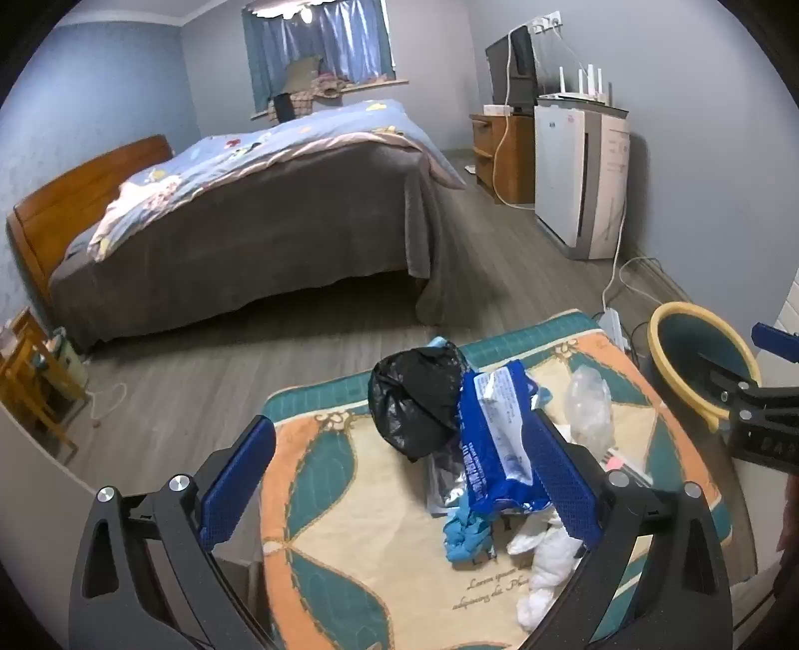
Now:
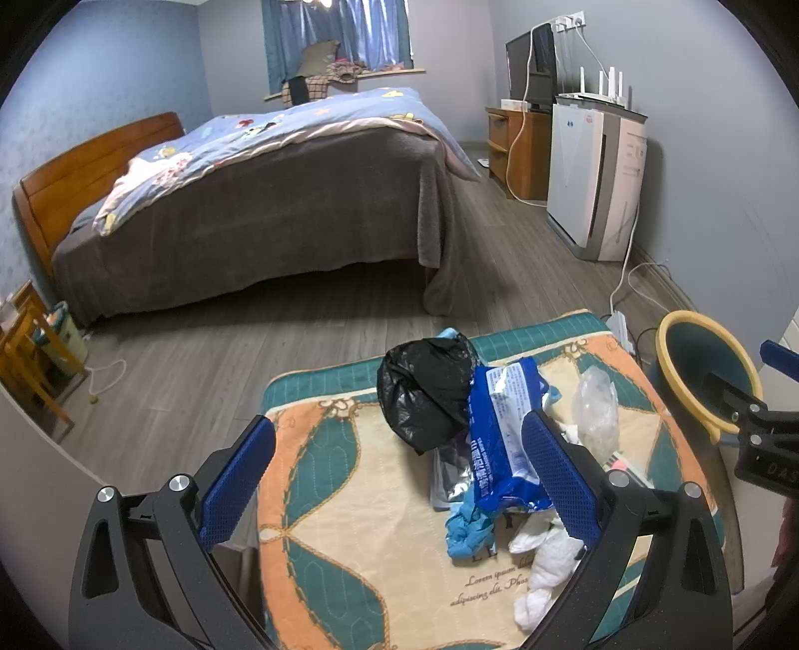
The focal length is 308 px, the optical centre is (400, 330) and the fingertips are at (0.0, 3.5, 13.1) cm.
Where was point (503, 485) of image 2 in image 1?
[497, 488]
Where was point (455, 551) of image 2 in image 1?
[454, 555]
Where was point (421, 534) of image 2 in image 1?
[420, 541]
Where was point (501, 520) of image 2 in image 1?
[499, 523]
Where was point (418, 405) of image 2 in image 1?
[409, 413]
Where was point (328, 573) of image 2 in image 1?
[330, 583]
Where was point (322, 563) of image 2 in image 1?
[325, 573]
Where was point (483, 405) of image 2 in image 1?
[473, 410]
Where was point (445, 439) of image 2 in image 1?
[437, 445]
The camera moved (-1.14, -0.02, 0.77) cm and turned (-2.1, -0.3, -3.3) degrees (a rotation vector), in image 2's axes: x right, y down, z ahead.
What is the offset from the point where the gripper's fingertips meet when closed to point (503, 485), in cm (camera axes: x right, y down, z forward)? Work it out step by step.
Match in image 1: (497, 488)
Lens distortion: too large to triangulate
Depth ≈ 22.7 cm
Right of the camera ≈ 8.7 cm
Down from the camera ≈ 13.1 cm
From the fingertips = (right, down, depth) - fingertips = (8.7, 13.1, 22.7) - (0.0, 3.5, 13.1) = (8.7, 9.6, 9.6) cm
Between the fingers? no
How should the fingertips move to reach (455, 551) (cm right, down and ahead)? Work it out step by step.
Match in image 1: (454, 555)
Lens distortion: too large to triangulate
Depth ≈ 21.8 cm
Right of the camera ≈ 4.8 cm
Down from the camera ≈ 19.5 cm
From the fingertips = (right, down, depth) - fingertips = (4.8, 19.5, 21.8) - (0.0, 3.5, 13.1) = (4.8, 16.0, 8.7) cm
Between the fingers? no
